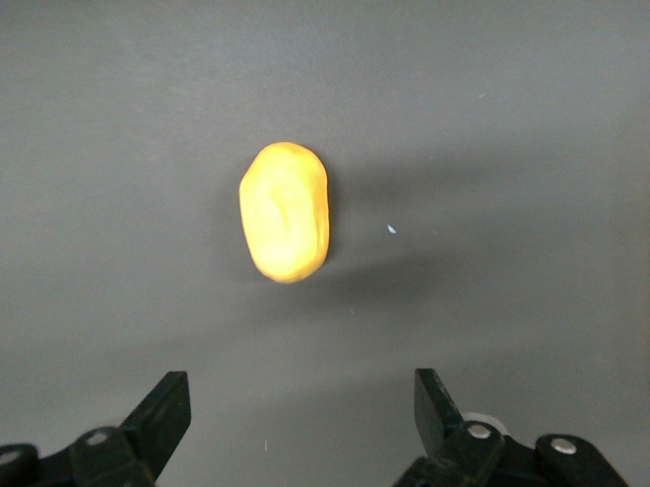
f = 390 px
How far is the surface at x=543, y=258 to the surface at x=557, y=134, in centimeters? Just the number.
9.6
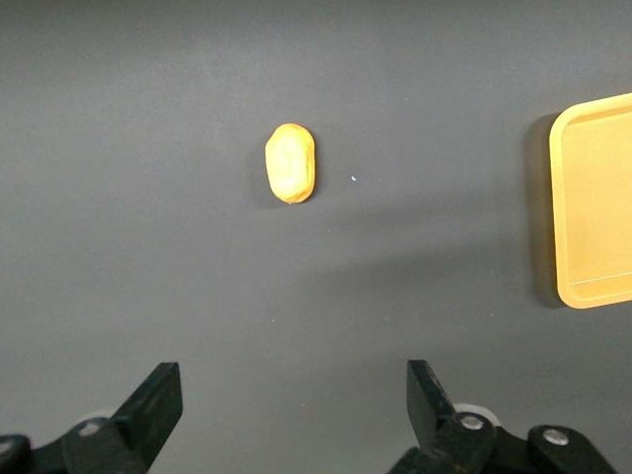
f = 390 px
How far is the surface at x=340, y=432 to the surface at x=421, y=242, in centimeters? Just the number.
31.9
